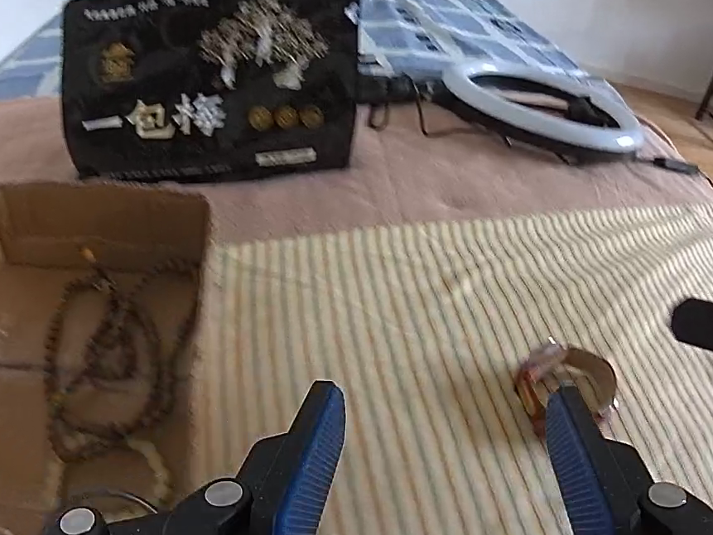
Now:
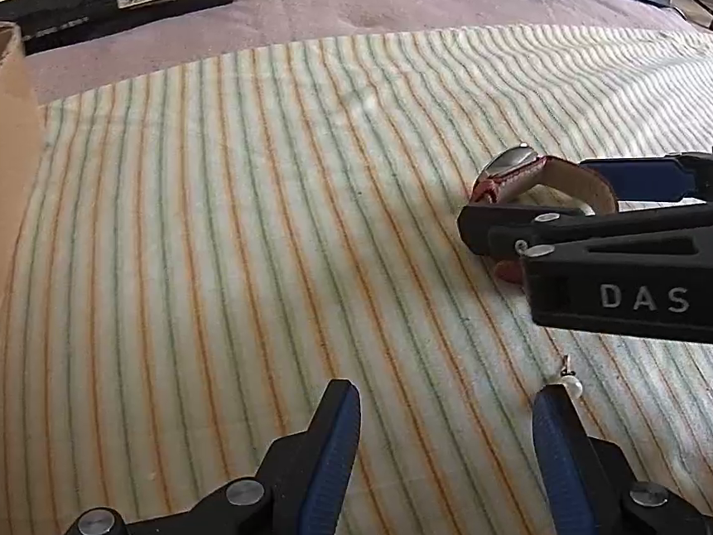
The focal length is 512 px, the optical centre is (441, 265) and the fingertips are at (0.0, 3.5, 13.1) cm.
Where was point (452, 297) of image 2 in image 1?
[524, 440]
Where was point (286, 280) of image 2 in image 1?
[419, 421]
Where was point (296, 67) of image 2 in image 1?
[410, 249]
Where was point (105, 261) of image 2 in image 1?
[287, 392]
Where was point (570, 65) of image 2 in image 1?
[611, 250]
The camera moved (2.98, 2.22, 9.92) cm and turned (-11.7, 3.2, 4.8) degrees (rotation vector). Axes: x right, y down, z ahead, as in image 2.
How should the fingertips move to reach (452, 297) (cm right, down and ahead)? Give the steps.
Same point in image 1: (524, 440)
Lens distortion: too large to triangulate
Depth by eye ≈ 17.7 cm
Right of the camera = (x - centre x) × depth / focal length = (452 - 441) × 17.7 / 512 = 0.4 cm
Down from the camera = (y - centre y) × depth / focal length = (297 - 265) × 17.7 / 512 = 1.1 cm
Offset = (right, down, depth) - fingertips = (0.4, 1.1, 17.7) - (0.0, 3.5, 13.1) = (0.4, -2.4, 4.6) cm
Between the fingers? no
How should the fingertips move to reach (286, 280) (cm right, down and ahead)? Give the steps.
Same point in image 1: (419, 421)
Lens distortion: small
Corrected for the turn = (419, 421) rotated by (11.7, -3.2, -4.8) degrees = (400, 315)
Disparity in x = 400 - 286 = 114 px
Pixels from centre = 400 - 441 = -41 px
Depth = (focal length × move right - pixels from centre × move ahead) / disparity = (512 × 2.98 - (-41) × 9.92) / 114 = (1525.76 - (-406.72)) / 114 = 1932.48 / 114 = 17.0 cm
Right of the camera ≈ -5.3 cm
Down from the camera ≈ 0.5 cm
Offset = (right, down, depth) - fingertips = (-5.3, 0.5, 17.0) - (0.0, 3.5, 13.1) = (-5.3, -3.0, 3.9) cm
Between the fingers? no
